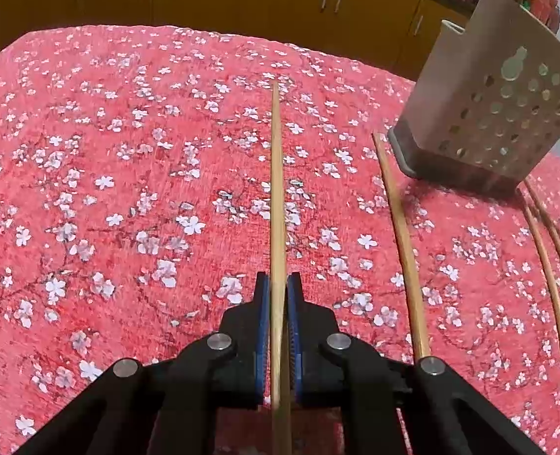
**Question:** Looking at this photo, what's the depth of pixel column 447, row 170, in millimetres?
**Answer:** approximately 198 mm

**Question:** How far from the camera would you say pixel column 437, row 163 is, in millimetres?
**Answer:** approximately 194 mm

**Question:** how far away is pixel column 473, row 146 from the camera in this shot
Use millimetres.
**Answer:** approximately 178 mm

**Question:** Depth reading at pixel column 83, row 183, in millimetres?
**Answer:** approximately 140 mm

**Question:** What is the distance between the camera and pixel column 326, row 106, in millimetres?
**Answer:** approximately 230 mm

**Question:** How do pixel column 420, row 23 and pixel column 132, row 192 compare, which is closer to the camera?
**Answer:** pixel column 132, row 192

